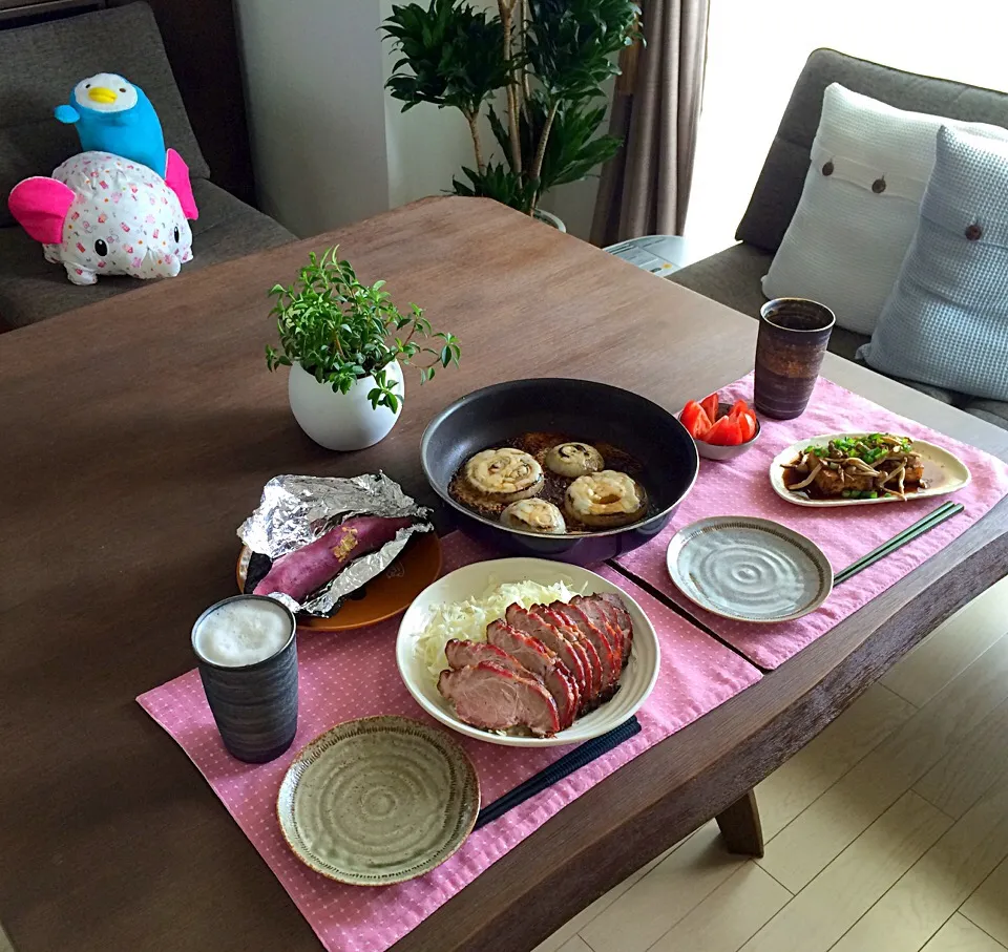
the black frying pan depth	1.56 m
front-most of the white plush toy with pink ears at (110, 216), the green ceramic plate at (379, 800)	the green ceramic plate
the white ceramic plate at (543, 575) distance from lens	1.37 m
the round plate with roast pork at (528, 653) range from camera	1.25 m
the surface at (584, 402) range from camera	1.55 m
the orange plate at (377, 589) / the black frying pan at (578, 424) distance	0.30 m
